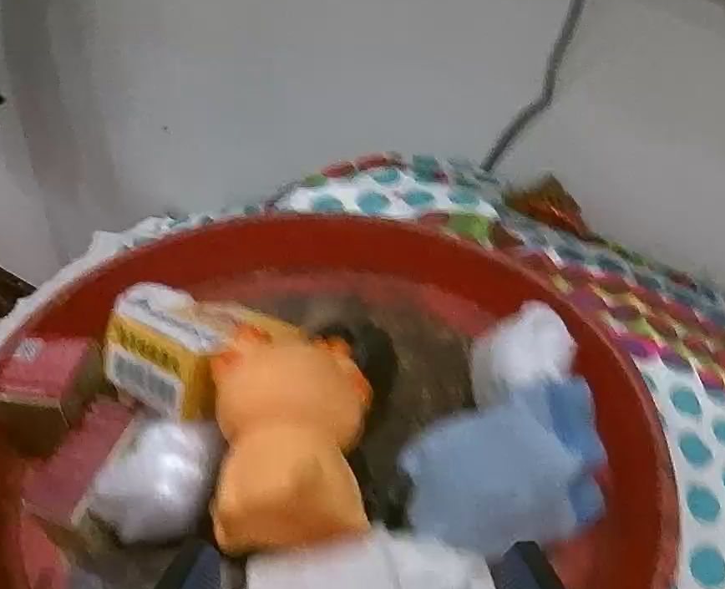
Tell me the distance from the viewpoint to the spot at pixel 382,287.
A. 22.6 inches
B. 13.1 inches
B
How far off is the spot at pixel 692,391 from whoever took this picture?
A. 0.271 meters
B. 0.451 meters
A
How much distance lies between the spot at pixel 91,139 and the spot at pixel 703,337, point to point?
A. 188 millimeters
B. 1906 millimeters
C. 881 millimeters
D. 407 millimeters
C
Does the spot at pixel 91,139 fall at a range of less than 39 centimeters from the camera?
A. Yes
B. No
B
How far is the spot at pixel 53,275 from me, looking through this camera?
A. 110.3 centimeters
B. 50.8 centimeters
A
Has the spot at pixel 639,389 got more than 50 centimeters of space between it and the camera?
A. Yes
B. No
B
